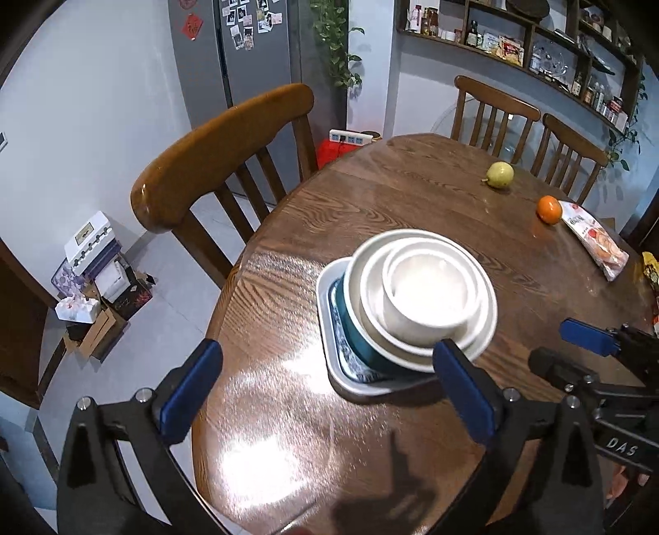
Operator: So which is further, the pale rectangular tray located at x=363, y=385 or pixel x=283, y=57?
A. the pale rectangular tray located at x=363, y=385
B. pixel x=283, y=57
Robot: B
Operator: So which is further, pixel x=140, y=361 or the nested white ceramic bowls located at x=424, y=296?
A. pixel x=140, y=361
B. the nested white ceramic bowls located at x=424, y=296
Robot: A
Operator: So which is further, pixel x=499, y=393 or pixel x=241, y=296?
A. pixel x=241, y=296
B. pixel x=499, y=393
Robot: A
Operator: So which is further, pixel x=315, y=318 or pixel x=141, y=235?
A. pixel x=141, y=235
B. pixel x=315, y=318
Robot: A
